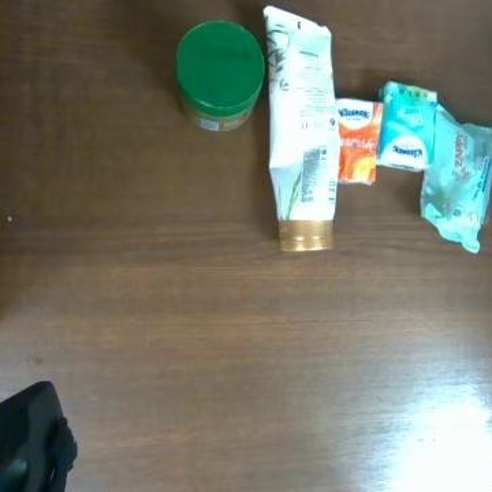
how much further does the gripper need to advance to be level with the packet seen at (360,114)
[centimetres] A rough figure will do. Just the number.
35

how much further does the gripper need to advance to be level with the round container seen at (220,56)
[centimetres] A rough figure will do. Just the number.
29

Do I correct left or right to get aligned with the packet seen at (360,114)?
right

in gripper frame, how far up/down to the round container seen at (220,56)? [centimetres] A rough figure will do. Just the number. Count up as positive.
5

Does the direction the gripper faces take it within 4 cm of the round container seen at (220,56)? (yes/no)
No

